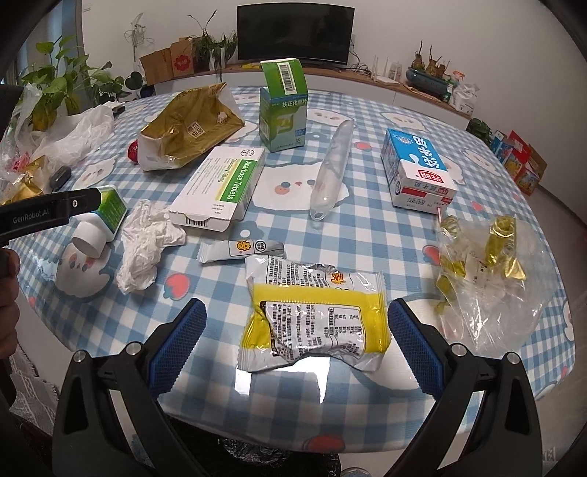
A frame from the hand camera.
How much farther off is the surface at column 197, row 185 than the surface at column 221, row 390?
1: 3.8 cm
2: 15.2 cm
3: 1.9 cm
4: 7.7 cm
4: 7.7 cm
Which sits in front relative to the camera, the surface at column 426, row 310 or the surface at column 395, row 61?
1: the surface at column 426, row 310
2: the surface at column 395, row 61
1: the surface at column 426, row 310
Quick check: how far is the surface at column 304, row 425 from the surface at column 268, row 54?
1: 166.7 cm
2: 704.2 cm
3: 269.4 cm
4: 435.6 cm
1: 166.7 cm
distance camera the surface at column 339, row 427
1: 6.0 cm
2: 10.4 cm
2: 10.4 cm
the depth at the surface at column 304, row 425?
1: 17.9 cm
2: 10.5 cm
3: 3.6 cm
4: 6.1 cm
2: 10.5 cm
From the camera, how far is the surface at column 268, row 54?
1: 110.4 cm
2: 58.5 cm
3: 31.0 cm
4: 16.5 cm
1: 110.4 cm
Distance between the surface at column 197, row 185 and the surface at column 426, row 310 please
1: 194.9 cm
2: 95.2 cm
3: 46.5 cm
4: 22.7 cm
4: 22.7 cm
